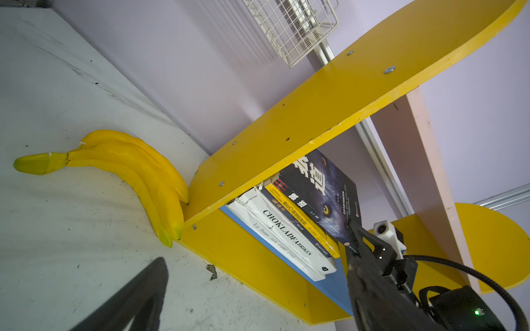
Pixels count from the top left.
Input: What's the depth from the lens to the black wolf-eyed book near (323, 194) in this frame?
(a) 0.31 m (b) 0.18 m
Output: a
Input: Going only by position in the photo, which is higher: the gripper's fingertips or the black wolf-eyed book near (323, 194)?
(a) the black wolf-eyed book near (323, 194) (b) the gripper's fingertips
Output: a
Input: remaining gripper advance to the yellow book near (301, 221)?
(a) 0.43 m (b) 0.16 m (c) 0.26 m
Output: b
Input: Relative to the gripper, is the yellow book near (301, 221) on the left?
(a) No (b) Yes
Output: a
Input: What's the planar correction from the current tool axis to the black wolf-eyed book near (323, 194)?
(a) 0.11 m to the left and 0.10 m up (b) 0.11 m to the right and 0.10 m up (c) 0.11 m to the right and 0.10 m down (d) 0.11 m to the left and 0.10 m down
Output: c
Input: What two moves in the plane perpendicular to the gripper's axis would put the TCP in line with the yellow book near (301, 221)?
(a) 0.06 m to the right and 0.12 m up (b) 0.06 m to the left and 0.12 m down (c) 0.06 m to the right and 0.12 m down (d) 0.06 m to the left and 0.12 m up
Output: c
